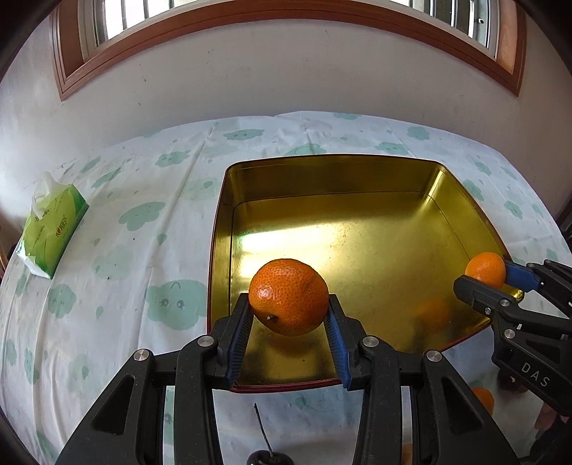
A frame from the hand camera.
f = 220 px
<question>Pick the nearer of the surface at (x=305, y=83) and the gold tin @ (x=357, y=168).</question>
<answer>the gold tin @ (x=357, y=168)</answer>
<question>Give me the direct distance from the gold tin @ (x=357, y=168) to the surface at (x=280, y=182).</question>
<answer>7.6 cm</answer>
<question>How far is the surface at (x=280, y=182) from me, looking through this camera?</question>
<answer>20.5 cm</answer>
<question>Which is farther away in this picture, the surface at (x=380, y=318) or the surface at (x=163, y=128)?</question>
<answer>the surface at (x=163, y=128)</answer>
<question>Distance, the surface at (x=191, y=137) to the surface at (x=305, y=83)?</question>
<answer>30.4 cm</answer>
